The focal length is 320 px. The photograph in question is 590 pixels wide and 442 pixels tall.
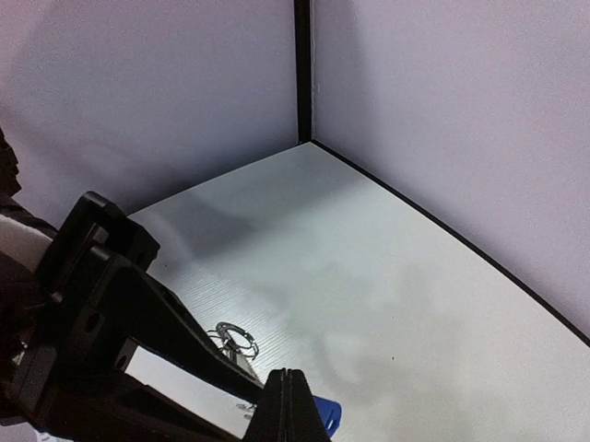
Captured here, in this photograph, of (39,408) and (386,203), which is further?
(386,203)

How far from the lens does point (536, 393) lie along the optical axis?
325mm

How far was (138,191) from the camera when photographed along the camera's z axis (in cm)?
70.8

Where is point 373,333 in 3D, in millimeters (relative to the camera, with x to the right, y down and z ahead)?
(130, 168, 441)

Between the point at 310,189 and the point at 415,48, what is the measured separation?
38.1 cm

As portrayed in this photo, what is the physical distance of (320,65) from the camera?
0.748 metres

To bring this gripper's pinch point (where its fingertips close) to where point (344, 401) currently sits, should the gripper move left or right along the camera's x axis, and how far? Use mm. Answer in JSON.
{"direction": "right", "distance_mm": 76}

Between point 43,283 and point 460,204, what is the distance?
0.651 metres

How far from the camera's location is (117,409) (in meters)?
0.079

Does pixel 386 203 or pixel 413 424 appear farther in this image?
pixel 386 203

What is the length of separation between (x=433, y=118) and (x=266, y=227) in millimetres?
394

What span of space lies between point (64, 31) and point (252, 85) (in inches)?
18.49

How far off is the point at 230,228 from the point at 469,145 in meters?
0.489

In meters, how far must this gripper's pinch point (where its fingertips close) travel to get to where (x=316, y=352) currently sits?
0.361

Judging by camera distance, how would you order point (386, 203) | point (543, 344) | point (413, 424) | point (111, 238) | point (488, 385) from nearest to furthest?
point (111, 238) → point (413, 424) → point (488, 385) → point (543, 344) → point (386, 203)

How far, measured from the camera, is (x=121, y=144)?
0.623m

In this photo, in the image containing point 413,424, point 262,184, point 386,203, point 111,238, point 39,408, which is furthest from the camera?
point 262,184

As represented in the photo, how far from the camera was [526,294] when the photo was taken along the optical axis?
456 mm

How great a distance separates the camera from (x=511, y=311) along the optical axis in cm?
43.8

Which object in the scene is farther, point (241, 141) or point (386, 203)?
point (241, 141)

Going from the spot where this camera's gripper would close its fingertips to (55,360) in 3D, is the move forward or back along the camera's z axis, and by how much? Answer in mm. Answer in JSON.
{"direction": "back", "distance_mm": 20}

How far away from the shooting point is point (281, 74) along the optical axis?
781mm

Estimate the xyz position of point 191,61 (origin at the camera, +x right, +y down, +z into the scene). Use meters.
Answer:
(-0.214, -0.360, 0.622)

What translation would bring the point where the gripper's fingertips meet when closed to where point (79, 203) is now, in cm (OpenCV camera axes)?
(-7.6, -5.9, 0.5)

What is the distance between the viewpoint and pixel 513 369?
1.189ft

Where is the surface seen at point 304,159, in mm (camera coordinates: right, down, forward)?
(46, -161, 808)

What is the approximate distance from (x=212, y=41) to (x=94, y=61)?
26.7 cm
